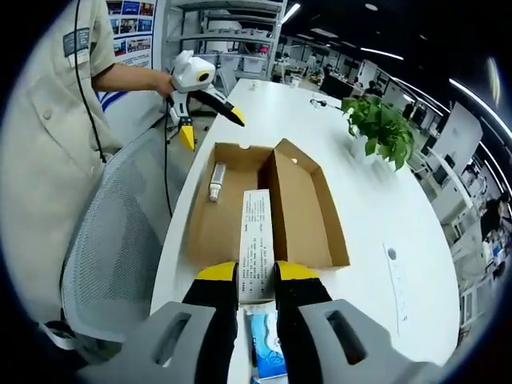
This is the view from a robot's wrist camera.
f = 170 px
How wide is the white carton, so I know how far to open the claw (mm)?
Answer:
roughly 26 mm
